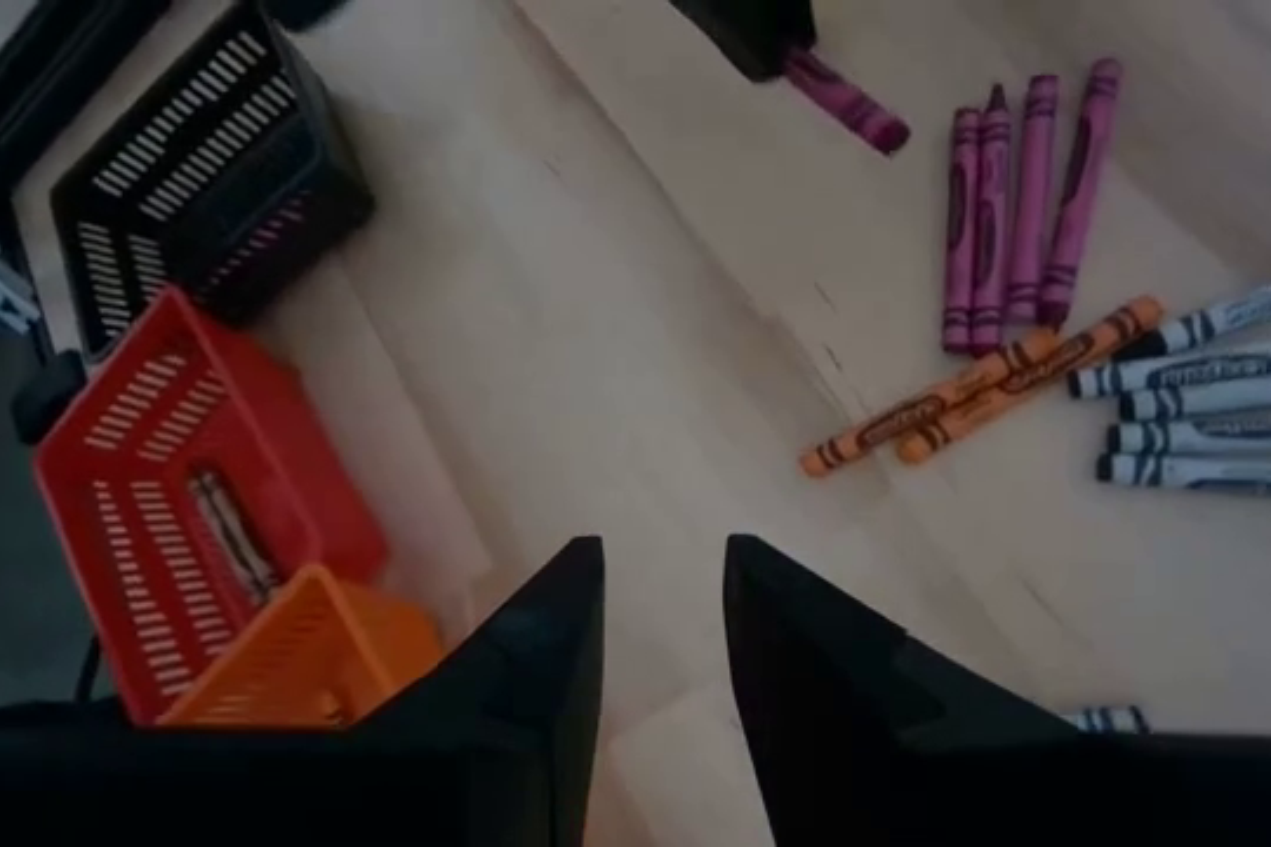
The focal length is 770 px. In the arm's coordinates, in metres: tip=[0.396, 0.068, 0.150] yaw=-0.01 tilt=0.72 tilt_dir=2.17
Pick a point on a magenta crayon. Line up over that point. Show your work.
Magenta crayon: at (1098, 104)
Where the gripper would land: (843, 578)
Offset right in the picture ≈ 0.087 m
Offset up in the picture ≈ 0.142 m
Picture right, in the arm's axes = (cos(yaw), sin(yaw)) = (cos(-0.01), sin(-0.01)) = (1.000, -0.010)
Picture up, in the arm's axes = (-sin(yaw), cos(yaw)) = (0.010, 1.000)
Move = offset right × picture right + offset up × picture up = 0.087 × (1.000, -0.010) + 0.142 × (0.010, 1.000) = (0.088, 0.141) m
Goal = tip + move = (0.396, 0.068) + (0.088, 0.141) = (0.484, 0.209) m
Distance to move = √(0.088² + 0.141²) = 0.166 m
Lined up before the move (within 0.02 m)? 0.166 ≥ 0.02, so no
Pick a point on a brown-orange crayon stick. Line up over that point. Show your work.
Brown-orange crayon stick: at (1135, 318)
Where the gripper would land: (843, 578)
Offset right in the picture ≈ 0.088 m
Offset up in the picture ≈ 0.073 m
Picture right, in the arm's axes = (cos(yaw), sin(yaw)) = (cos(-0.01), sin(-0.01)) = (1.000, -0.010)
Picture up, in the arm's axes = (-sin(yaw), cos(yaw)) = (0.010, 1.000)
Move = offset right × picture right + offset up × picture up = 0.088 × (1.000, -0.010) + 0.073 × (0.010, 1.000) = (0.089, 0.072) m
Goal = tip + move = (0.396, 0.068) + (0.089, 0.072) = (0.485, 0.140) m
Distance to move = √(0.089² + 0.072²) = 0.114 m
Lined up before the move (within 0.02 m)? 0.114 ≥ 0.02, so no
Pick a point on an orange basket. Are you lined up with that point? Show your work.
Orange basket: at (318, 631)
Where the gripper would land: (843, 578)
Offset right in the picture ≈ -0.185 m
Offset up in the picture ≈ -0.021 m
Picture right, in the arm's axes = (cos(yaw), sin(yaw)) = (cos(-0.01), sin(-0.01)) = (1.000, -0.010)
Picture up, in the arm's axes = (-sin(yaw), cos(yaw)) = (0.010, 1.000)
Move = offset right × picture right + offset up × picture up = -0.185 × (1.000, -0.010) + (-0.021) × (0.010, 1.000) = (-0.185, -0.019) m
Goal = tip + move = (0.396, 0.068) + (-0.185, -0.019) = (0.211, 0.049) m
Distance to move = √((-0.185)² + (-0.019)²) = 0.186 m
Lined up (within 0.02 m)? 0.186 ≥ 0.02, so no
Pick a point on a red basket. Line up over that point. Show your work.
Red basket: at (189, 403)
Where the gripper would land: (843, 578)
Offset right in the picture ≈ -0.289 m
Offset up in the picture ≈ 0.081 m
Picture right, in the arm's axes = (cos(yaw), sin(yaw)) = (cos(-0.01), sin(-0.01)) = (1.000, -0.010)
Picture up, in the arm's axes = (-sin(yaw), cos(yaw)) = (0.010, 1.000)
Move = offset right × picture right + offset up × picture up = -0.289 × (1.000, -0.010) + 0.081 × (0.010, 1.000) = (-0.288, 0.084) m
Goal = tip + move = (0.396, 0.068) + (-0.288, 0.084) = (0.108, 0.152) m
Distance to move = √((-0.288)² + 0.084²) = 0.300 m
Lined up before the move (within 0.02 m)? 0.300 ≥ 0.02, so no
